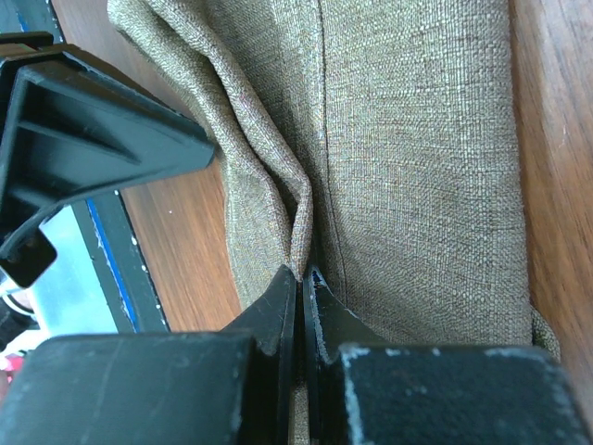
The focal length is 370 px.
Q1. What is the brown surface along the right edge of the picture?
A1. A wooden surface

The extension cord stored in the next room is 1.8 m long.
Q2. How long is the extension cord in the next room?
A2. 1.8 m

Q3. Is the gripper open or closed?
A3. Closed

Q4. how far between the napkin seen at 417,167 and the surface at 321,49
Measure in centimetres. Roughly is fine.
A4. 5 cm

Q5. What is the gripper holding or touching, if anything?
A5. The gripper is pinching a fold of grey-brown cloth.

